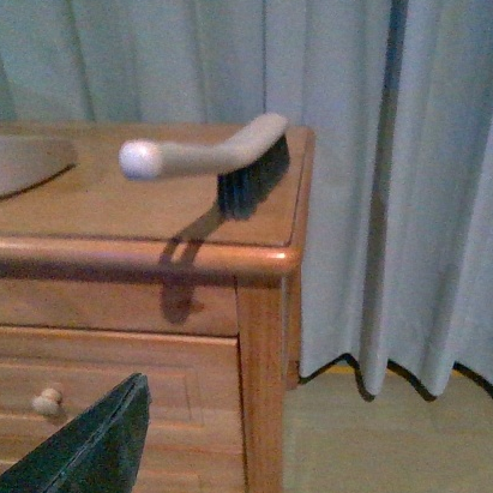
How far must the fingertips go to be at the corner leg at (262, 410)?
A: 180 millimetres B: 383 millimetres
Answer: B
